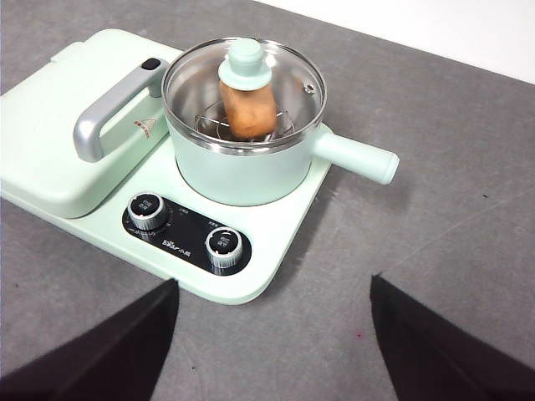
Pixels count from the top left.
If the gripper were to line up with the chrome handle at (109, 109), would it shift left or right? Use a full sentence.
Relative to my fingers, the chrome handle at (109, 109) is on my left.
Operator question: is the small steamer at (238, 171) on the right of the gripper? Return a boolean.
false
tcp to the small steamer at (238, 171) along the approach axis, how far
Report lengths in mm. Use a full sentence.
The remaining forward travel before the fingers are even with the small steamer at (238, 171) is 224 mm.
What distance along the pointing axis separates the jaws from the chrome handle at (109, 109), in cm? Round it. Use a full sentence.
The fingertips would come level with the chrome handle at (109, 109) after a forward move of 26 cm.
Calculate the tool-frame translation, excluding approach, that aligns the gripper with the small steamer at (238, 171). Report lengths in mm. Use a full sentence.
To line the gripper up with the small steamer at (238, 171) in its own frame, it should move 33 mm to the left and 28 mm down.
